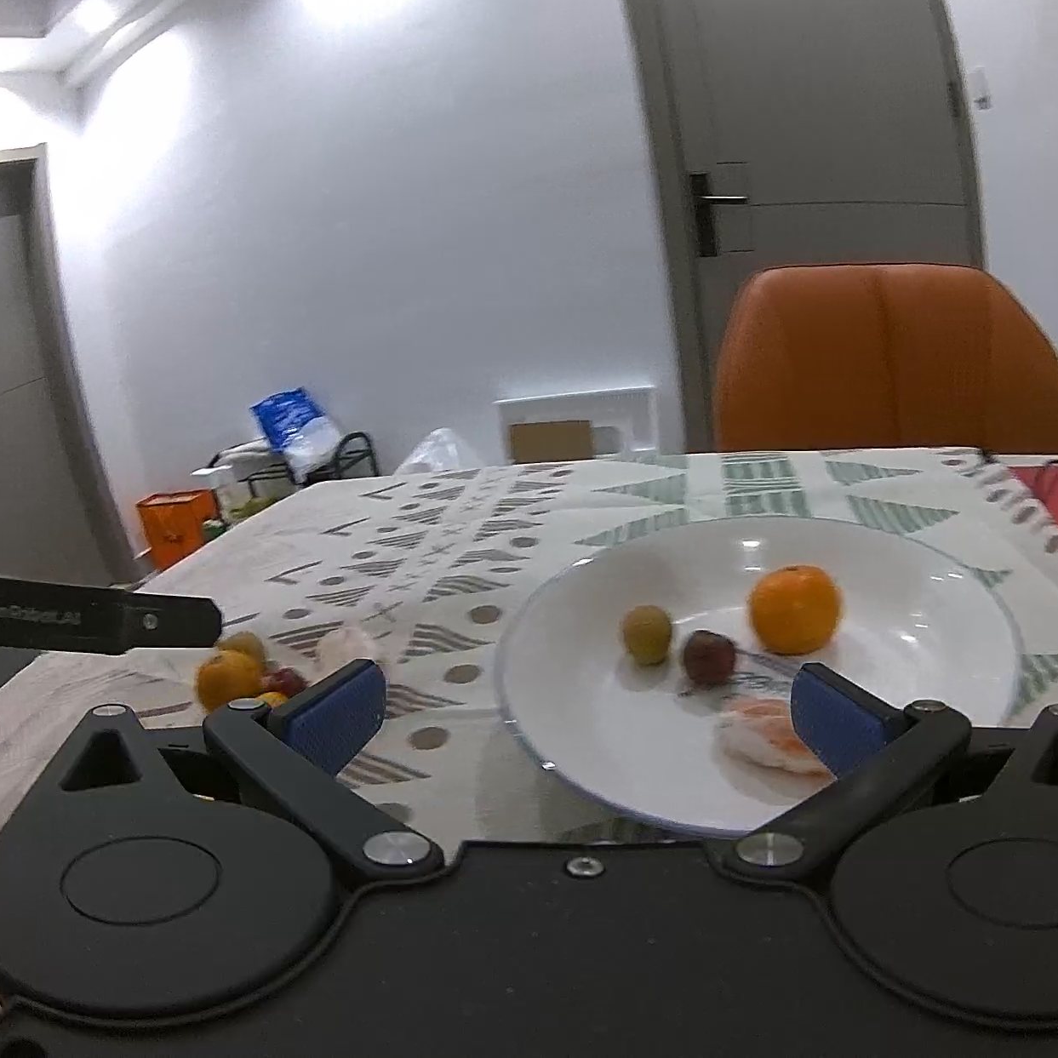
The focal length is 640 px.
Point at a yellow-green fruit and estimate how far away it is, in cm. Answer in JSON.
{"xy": [644, 629], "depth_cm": 27.5}
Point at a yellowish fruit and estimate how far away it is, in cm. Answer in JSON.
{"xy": [228, 675], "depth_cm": 27.2}
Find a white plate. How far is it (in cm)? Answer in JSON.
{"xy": [626, 733], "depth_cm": 24.2}
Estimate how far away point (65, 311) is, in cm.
191.2
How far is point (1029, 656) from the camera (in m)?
0.231
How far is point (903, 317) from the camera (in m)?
0.715
